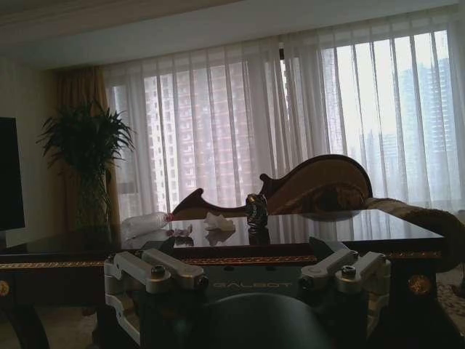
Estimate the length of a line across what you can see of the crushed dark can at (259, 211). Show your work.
Actual span ≈ 5.8 cm
Opposite edges: (246, 211), (267, 211)
Span in pixels = 267 − 246 = 21 px
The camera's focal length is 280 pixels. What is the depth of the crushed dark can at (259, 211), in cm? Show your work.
Depth = focal length × actual span / span in pixels = 280 × 5.8 / 21 = 77.3 cm
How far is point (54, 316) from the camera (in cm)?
219.4
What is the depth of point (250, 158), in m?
2.89
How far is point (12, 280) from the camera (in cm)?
76.3
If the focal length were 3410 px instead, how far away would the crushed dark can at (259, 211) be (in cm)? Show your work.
Depth = focal length × actual span / span in pixels = 3410 × 5.8 / 21 = 941.8 cm
